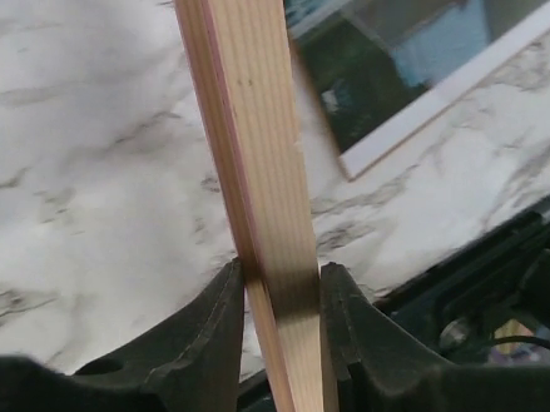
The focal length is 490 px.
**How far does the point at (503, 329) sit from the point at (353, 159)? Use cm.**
approx. 24.2 cm

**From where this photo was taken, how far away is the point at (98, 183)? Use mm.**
approx. 187 mm

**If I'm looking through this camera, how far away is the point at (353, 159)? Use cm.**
approx. 23.5 cm

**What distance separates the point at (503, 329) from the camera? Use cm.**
approx. 38.3 cm

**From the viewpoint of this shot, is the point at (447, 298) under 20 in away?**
yep

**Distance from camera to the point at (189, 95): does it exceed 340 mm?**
nope

